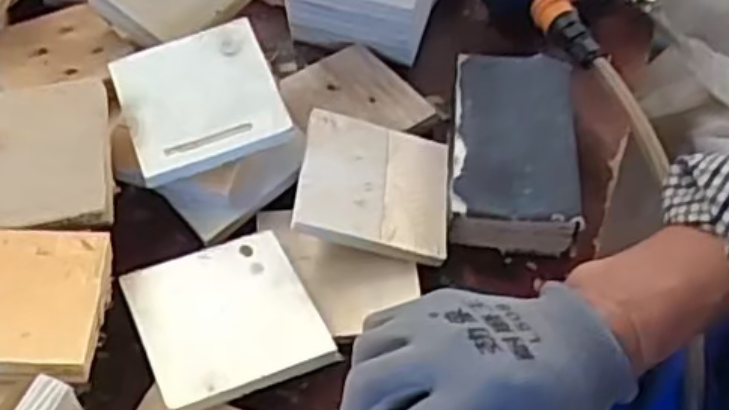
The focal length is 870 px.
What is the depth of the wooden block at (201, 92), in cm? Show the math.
Edge pixels: (125, 127), (274, 77)
Real size ≈ 9.4 cm
Apparent size = √((274 - 125)² + (127 - 77)²) = 157 px
Depth = focal length · real size / apparent size = 870 · 9.4 / 157 = 52.1 cm
